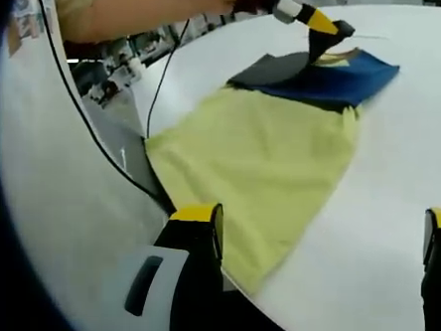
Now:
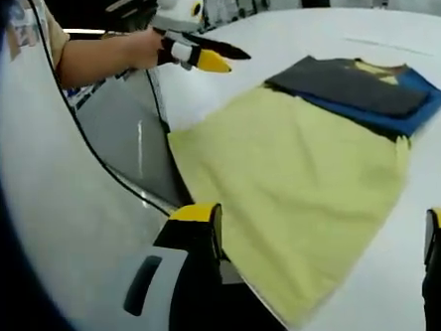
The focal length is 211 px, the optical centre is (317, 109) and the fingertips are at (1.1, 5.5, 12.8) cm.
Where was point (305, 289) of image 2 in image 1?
[261, 257]
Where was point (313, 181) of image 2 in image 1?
[269, 158]
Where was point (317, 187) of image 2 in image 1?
[272, 162]
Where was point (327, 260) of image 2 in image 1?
[281, 227]
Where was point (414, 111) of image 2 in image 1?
[362, 86]
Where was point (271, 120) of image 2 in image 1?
[232, 113]
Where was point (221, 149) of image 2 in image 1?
[189, 143]
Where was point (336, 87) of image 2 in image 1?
[289, 77]
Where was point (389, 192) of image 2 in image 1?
[339, 158]
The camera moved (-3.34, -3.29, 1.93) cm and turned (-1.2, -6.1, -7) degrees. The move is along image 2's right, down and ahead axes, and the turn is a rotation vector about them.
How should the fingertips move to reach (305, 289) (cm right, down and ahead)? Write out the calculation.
Same point in image 1: (261, 257)
Lens distortion: too large to triangulate
Estimated depth ≈ 12.1 cm
Right of the camera ≈ -0.9 cm
Down from the camera ≈ 14.2 cm
From the fingertips = (right, down, depth) - fingertips = (-0.9, 14.2, 12.1) - (1.1, 5.5, 12.8) = (-2.0, 8.7, -0.7) cm
Would the fingertips close on that exact spot? no
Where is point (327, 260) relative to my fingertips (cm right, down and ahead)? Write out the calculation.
Same point in image 1: (281, 227)
Lens distortion: too large to triangulate
Estimated depth ≈ 14.2 cm
Right of the camera ≈ 0.8 cm
Down from the camera ≈ 12.6 cm
From the fingertips = (right, down, depth) - fingertips = (0.8, 12.6, 14.2) - (1.1, 5.5, 12.8) = (-0.3, 7.1, 1.4) cm
Would the fingertips close on that exact spot? no
